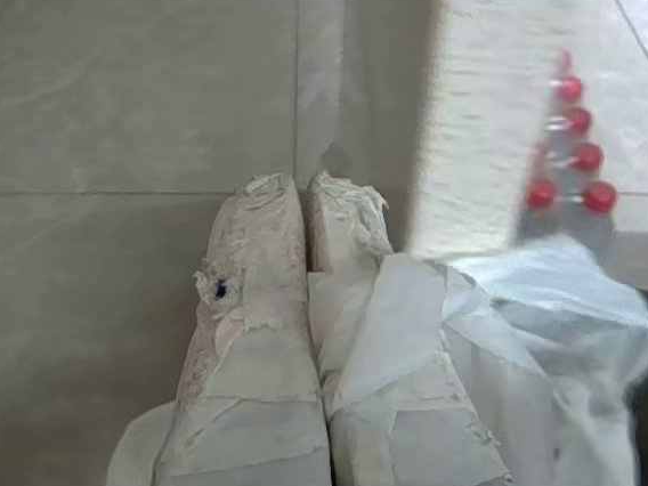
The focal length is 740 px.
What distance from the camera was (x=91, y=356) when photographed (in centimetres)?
88.5

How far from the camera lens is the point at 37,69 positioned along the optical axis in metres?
1.31

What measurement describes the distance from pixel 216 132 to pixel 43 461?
23.38 inches

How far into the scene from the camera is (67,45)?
1361 millimetres

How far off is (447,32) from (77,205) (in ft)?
3.02

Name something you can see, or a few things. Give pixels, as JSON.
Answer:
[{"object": "trash bag", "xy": [566, 329]}]

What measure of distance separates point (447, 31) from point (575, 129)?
0.70 meters

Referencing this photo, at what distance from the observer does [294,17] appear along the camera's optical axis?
1427mm

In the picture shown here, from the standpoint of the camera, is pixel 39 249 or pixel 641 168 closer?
pixel 39 249

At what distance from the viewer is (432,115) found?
259 millimetres

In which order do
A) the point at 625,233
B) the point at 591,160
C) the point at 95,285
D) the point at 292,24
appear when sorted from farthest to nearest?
the point at 292,24 > the point at 625,233 > the point at 95,285 > the point at 591,160

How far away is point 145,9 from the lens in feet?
4.75

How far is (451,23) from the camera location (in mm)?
234

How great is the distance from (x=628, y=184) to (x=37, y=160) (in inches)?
35.36

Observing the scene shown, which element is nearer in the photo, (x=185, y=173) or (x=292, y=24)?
(x=185, y=173)

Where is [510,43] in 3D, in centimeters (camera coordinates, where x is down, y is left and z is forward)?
(-6.2, -5.7, 23.9)

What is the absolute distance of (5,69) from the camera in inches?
51.40

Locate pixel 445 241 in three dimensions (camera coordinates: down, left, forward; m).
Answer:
(-0.001, -0.047, 0.300)
